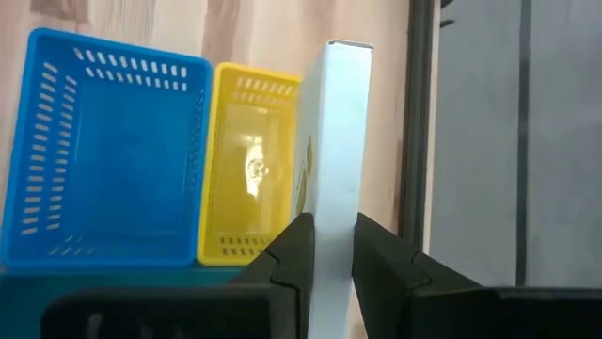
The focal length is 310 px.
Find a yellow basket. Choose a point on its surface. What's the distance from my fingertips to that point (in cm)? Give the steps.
Where the fingertips would meet: at (332, 224), depth: about 10.9 cm
Yellow basket: at (247, 182), depth: about 28.8 cm
Ahead = object depth - fingertip depth = 28.8 - 10.9 = 17.9 cm
Right of the fingertips: about -6.2 cm
Down from the fingertips: about -0.9 cm
Straight-line distance = sqrt(ahead^2 + right^2 + down^2) = sqrt(17.9^2 + (-6.2)^2 + (-0.9)^2) = 19.0 cm
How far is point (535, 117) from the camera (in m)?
1.749
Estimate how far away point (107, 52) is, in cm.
21.3
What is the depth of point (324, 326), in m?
0.099
